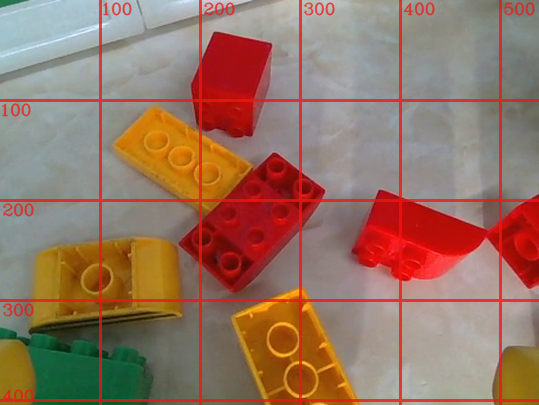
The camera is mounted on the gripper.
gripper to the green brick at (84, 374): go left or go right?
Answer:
Left
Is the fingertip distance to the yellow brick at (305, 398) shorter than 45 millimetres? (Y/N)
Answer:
N
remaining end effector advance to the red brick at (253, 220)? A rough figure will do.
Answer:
~110 millimetres
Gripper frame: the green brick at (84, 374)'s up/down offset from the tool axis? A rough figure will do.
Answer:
55 millimetres down
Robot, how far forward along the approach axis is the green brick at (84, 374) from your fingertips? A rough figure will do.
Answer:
~49 millimetres
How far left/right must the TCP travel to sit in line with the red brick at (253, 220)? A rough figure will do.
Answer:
4 millimetres to the left
